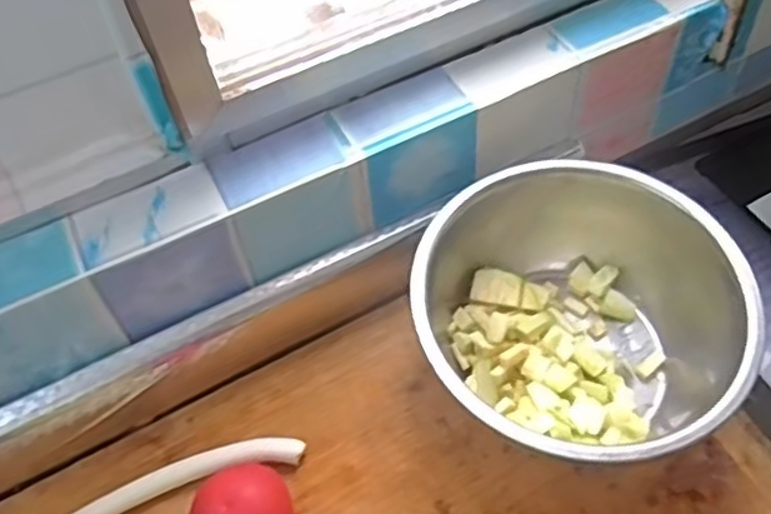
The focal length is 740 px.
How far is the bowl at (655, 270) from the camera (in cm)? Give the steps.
Endpoints: (410, 311), (763, 311)
Actual size ≈ 26.8 cm
Size in pixels = 763 − 410 = 353 px
Distance = focal length × actual size ÷ size in pixels = 740 × 26.8 ÷ 353 = 56.2 cm
